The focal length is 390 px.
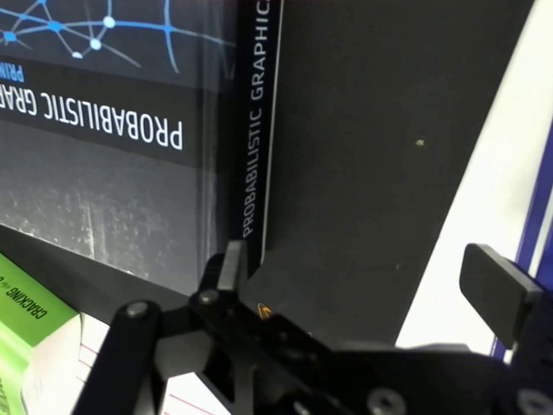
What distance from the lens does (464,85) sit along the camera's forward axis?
150 mm

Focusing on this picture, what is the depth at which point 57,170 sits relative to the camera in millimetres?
188

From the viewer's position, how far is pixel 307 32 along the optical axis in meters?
0.164

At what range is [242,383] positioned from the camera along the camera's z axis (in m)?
0.095

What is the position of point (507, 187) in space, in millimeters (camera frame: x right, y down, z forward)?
(93, -8, 159)

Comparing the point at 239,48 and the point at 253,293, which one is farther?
the point at 253,293

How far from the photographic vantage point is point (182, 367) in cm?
10.8

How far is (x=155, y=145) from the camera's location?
157 mm

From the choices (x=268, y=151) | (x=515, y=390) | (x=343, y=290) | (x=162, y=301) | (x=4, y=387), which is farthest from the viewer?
(x=4, y=387)

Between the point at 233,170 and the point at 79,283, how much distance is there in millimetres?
214

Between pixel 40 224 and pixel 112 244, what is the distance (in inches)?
2.03

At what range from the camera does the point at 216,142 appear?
148 mm

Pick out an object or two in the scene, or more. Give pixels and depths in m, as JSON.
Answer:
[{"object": "black mat", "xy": [362, 173], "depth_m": 0.179}]

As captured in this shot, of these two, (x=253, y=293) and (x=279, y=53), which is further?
(x=253, y=293)

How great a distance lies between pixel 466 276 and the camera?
154 millimetres

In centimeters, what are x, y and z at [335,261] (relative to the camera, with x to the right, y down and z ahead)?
(3.1, 2.8, 20.4)

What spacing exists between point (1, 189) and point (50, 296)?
0.141 metres

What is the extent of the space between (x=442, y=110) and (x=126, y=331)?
0.137m
